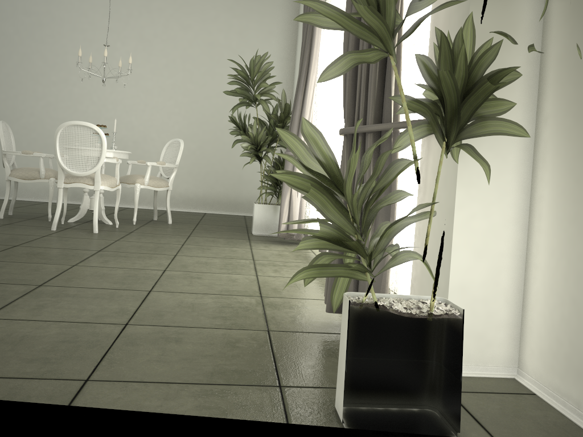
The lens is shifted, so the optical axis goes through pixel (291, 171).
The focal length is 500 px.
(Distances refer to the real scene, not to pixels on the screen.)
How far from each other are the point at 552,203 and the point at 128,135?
7.16m

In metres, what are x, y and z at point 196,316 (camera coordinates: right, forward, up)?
(-0.45, 2.38, -0.69)

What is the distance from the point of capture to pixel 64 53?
7.88 m

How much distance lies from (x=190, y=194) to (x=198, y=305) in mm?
5658

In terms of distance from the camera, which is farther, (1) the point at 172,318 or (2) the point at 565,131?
(1) the point at 172,318

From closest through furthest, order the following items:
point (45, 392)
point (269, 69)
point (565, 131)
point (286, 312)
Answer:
point (45, 392)
point (565, 131)
point (286, 312)
point (269, 69)

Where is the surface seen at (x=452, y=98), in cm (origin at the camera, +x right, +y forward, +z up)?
(50, 156, 22)

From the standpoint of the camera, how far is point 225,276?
3319mm

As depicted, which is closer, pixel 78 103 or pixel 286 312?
pixel 286 312

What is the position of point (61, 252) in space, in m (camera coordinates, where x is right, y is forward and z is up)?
(-1.70, 3.71, -0.60)

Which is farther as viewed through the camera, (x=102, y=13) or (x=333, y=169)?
(x=102, y=13)

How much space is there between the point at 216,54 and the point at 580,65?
6.96m

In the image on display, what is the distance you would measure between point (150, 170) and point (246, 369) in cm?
441

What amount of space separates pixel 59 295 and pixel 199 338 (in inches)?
37.2

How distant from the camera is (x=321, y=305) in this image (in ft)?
9.09

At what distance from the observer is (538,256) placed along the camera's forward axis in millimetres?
1861

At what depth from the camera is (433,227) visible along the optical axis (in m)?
2.09

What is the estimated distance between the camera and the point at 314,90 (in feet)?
15.6

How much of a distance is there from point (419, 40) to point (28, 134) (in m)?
6.75

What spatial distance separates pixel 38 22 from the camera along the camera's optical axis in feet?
25.7

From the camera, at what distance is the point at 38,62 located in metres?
7.84

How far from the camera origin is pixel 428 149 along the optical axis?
2.22 meters

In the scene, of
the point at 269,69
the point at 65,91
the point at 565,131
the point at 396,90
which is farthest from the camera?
the point at 65,91
